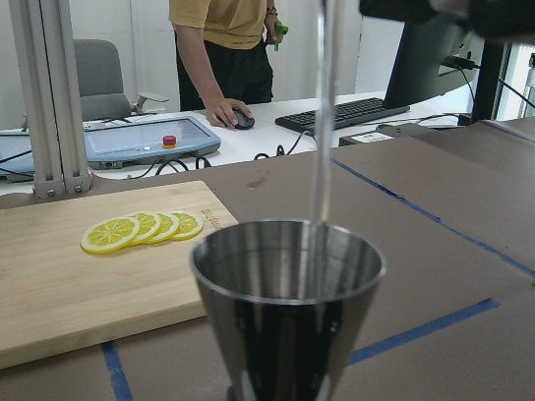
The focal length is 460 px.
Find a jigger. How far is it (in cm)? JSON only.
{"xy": [286, 287], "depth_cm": 14.4}
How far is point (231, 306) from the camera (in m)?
0.102
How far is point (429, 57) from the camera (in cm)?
92.9
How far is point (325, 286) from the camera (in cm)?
13.9
